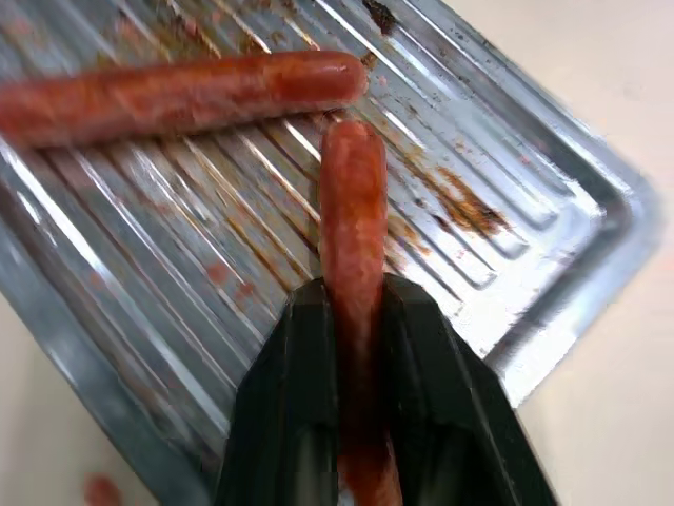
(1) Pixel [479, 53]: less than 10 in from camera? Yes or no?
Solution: Yes
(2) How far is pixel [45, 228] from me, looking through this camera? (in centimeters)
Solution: About 11.2 cm
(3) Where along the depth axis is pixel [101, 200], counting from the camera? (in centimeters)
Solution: About 11.5 cm
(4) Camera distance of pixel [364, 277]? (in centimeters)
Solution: About 8.7 cm
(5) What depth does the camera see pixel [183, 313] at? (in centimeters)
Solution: About 10.7 cm
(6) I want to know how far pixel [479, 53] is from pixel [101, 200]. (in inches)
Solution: About 4.9 in
